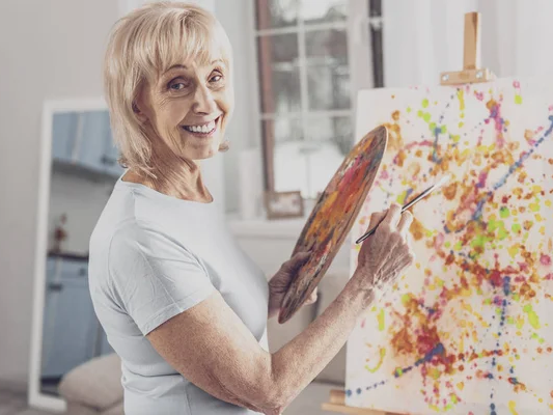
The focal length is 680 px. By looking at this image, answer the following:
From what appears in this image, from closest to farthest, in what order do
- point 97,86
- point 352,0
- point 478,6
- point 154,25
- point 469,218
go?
point 154,25 → point 469,218 → point 478,6 → point 352,0 → point 97,86

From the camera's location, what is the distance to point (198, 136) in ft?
3.92

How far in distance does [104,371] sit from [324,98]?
5.47 ft

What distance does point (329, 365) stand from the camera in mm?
2687

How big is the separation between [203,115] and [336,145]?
226 cm

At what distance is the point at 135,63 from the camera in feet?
3.71

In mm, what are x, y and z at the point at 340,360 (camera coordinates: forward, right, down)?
(2651, 250, 594)

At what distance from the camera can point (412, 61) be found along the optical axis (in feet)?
7.93

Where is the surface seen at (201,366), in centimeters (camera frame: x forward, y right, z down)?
(109, -12, 25)

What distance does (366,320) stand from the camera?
1678mm

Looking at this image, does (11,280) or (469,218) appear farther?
(11,280)

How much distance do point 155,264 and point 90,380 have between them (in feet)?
5.57

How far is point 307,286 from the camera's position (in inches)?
51.5

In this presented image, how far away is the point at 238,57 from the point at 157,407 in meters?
2.53

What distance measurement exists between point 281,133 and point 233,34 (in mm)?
549

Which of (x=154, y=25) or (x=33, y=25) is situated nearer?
(x=154, y=25)

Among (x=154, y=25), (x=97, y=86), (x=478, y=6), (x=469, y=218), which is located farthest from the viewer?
(x=97, y=86)

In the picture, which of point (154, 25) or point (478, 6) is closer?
point (154, 25)

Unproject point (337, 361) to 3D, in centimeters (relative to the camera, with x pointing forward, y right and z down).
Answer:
(266, 24, 60)

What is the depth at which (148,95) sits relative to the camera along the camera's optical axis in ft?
3.84

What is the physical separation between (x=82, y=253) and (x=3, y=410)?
0.95 metres

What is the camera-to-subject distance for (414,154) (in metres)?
1.66

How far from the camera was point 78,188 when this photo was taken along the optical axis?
11.0 feet
